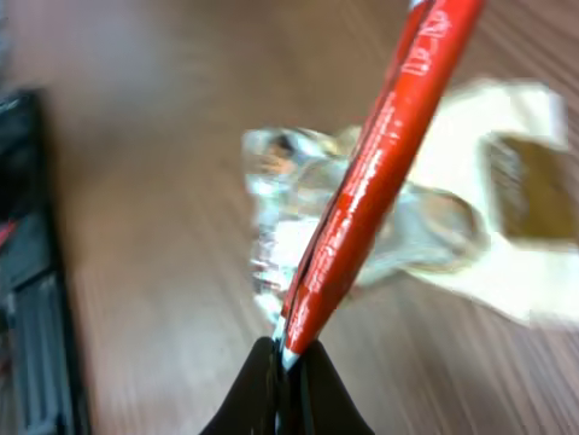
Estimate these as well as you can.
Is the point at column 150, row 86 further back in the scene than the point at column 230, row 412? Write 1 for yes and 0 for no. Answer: 1
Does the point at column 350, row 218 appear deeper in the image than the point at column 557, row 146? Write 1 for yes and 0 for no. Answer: 0
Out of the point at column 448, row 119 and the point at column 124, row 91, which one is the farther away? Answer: The point at column 124, row 91
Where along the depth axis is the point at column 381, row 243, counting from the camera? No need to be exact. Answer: ~28 cm
